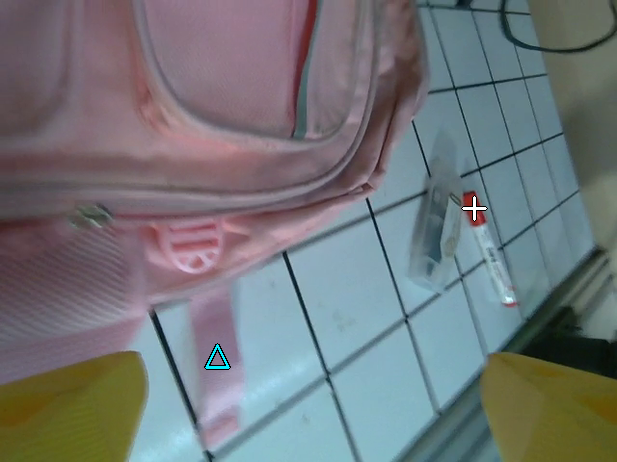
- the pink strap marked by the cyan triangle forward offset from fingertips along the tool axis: 11.2 centimetres
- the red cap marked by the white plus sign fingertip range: 37.7 centimetres
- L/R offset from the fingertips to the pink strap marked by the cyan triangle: 5.9 centimetres left
